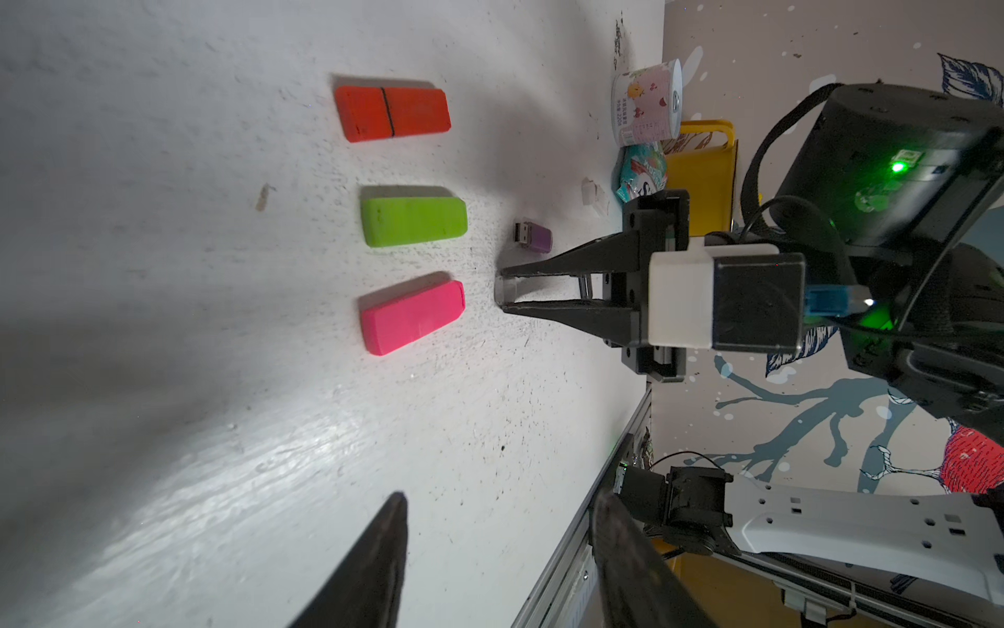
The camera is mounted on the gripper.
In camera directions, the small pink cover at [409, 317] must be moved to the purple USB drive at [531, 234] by 6cm to the right, 5cm up and 9cm forward.
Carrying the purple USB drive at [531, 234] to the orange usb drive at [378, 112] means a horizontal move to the left in the frame.
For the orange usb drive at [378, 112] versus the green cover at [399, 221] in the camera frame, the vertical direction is up.
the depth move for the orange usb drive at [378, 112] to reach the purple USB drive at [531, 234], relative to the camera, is farther
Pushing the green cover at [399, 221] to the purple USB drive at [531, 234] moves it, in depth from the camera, farther
